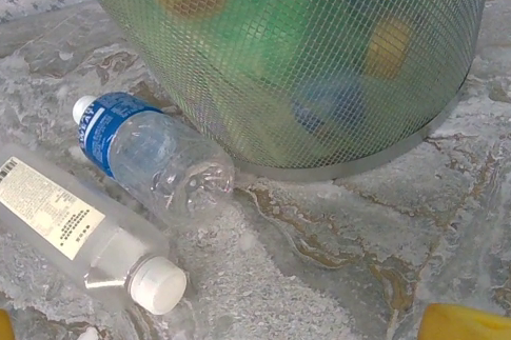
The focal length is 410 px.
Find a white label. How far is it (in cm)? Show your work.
Position in the image: (54, 213)
Edge pixels: (28, 224), (57, 184)
Apparent span = sqrt((57 - 28)**2 + (224 - 184)**2) = 49 px
Physical span ~ 3.3 cm
Distance = focal length * physical span / apparent span = 410 * 3.3 / 49 = 27.6 cm
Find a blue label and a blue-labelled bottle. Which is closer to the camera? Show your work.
Blue label: at (112, 108), depth ~ 30.0 cm
Blue-labelled bottle: at (177, 172), depth ~ 25.4 cm
Depths: 25.4 < 30.0
Closer to the camera: blue-labelled bottle
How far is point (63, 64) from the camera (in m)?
0.493
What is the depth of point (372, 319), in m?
0.218
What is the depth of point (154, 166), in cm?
26.1
